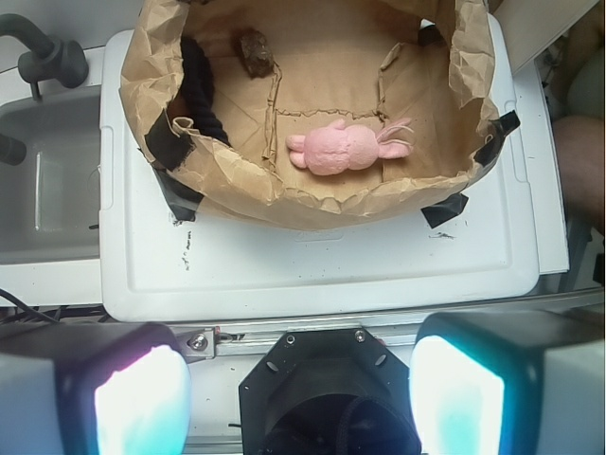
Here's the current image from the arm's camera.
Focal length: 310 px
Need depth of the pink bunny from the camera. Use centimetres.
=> The pink bunny sits about 26.3 centimeters away.
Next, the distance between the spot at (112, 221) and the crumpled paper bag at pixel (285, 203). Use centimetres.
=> ~21.6 centimeters
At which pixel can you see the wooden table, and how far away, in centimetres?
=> I can't find the wooden table in this picture.
